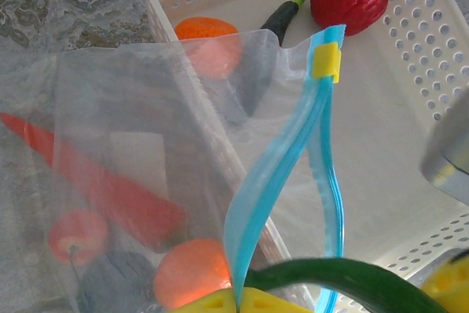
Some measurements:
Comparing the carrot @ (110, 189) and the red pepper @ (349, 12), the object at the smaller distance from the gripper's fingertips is the carrot.
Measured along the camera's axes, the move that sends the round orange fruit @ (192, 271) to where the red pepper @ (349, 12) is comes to 14.0cm to the right, 22.8cm up and 6.0cm forward.
